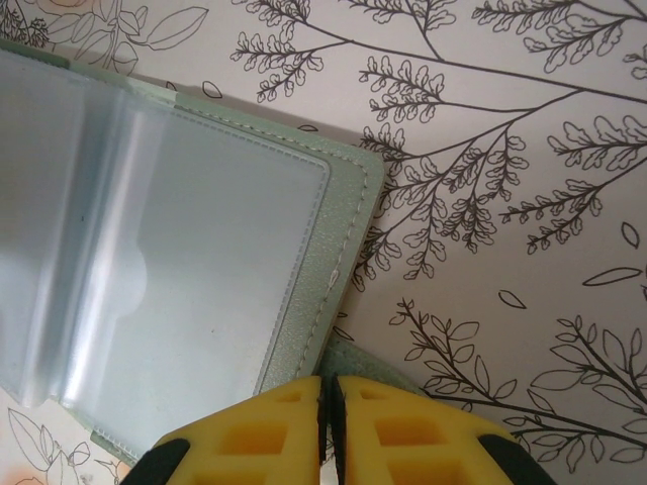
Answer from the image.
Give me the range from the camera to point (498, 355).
8.2 centimetres
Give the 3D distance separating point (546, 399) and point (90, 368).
12.1 centimetres
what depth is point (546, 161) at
7.6 centimetres
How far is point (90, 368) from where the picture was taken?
11.7 centimetres
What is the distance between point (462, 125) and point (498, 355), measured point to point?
4.8 centimetres
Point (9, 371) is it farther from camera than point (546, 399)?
Yep
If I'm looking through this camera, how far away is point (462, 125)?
8.1 centimetres
